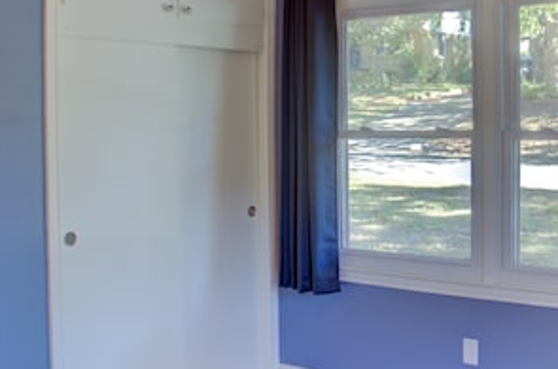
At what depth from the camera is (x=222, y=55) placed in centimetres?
411

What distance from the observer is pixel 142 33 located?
371 cm

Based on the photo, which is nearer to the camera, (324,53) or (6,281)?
(6,281)

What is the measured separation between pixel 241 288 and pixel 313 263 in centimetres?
47

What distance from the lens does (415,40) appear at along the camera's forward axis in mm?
3786

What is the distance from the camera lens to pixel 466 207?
3683mm

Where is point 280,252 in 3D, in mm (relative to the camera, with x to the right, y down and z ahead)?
(19, 356, 4239)

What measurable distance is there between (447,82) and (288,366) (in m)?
1.78

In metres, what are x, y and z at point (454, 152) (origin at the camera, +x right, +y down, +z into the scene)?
(0.84, -0.15, 3.70)

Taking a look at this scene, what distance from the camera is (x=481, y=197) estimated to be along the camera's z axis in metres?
3.58

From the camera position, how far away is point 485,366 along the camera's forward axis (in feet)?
11.9

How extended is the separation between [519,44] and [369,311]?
154cm

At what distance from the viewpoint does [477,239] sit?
3616 mm

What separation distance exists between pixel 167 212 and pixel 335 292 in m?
0.95

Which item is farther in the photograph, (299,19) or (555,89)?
(299,19)

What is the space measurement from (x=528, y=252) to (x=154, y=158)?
179 centimetres

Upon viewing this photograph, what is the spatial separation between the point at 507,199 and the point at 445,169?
36 centimetres

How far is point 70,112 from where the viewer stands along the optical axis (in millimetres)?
3473

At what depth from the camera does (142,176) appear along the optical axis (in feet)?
12.4

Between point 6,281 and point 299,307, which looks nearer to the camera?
point 6,281

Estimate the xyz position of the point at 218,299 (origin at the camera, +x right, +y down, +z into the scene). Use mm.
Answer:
(-297, 587, 4195)
